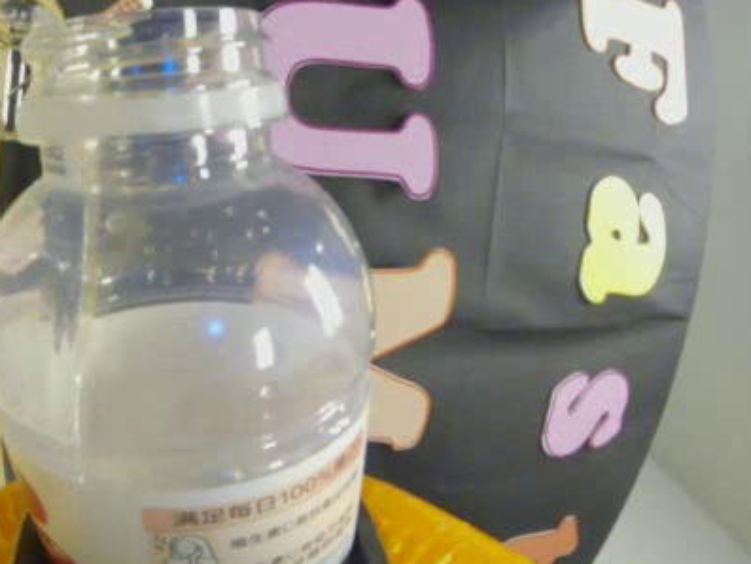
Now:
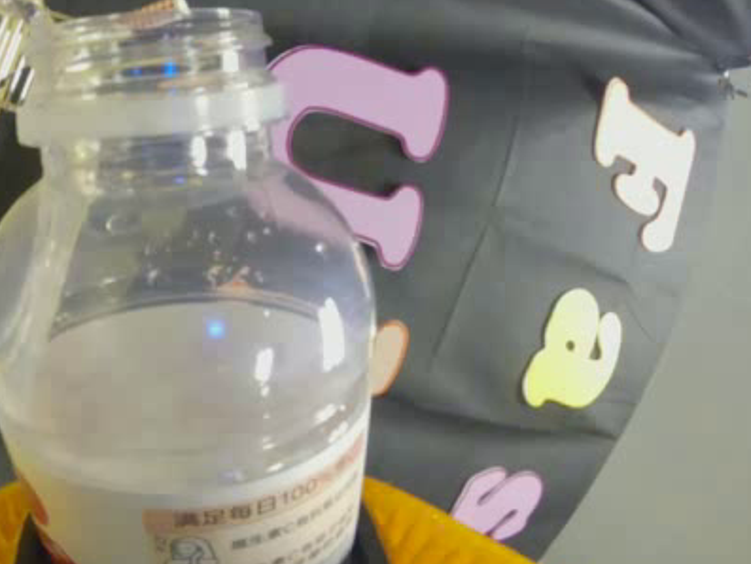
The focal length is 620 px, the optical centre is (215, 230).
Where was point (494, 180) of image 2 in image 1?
[497, 89]
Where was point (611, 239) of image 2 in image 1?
[627, 121]
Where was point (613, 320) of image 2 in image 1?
[651, 200]
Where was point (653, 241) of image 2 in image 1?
[668, 114]
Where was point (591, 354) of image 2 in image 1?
[639, 239]
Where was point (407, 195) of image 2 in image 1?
[417, 124]
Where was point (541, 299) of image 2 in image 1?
[575, 195]
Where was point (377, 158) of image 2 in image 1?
[379, 93]
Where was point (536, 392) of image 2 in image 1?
[595, 288]
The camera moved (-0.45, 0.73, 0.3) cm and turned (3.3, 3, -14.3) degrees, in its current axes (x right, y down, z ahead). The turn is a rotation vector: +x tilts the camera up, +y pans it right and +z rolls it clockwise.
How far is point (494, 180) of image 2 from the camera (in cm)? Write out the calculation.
Match in image 1: (497, 89)
Lens distortion: too large to triangulate
Depth by eye ≈ 90.4 cm
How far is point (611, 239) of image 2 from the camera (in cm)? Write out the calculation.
Match in image 1: (627, 121)
Lens distortion: too large to triangulate
Depth by eye ≈ 98.8 cm
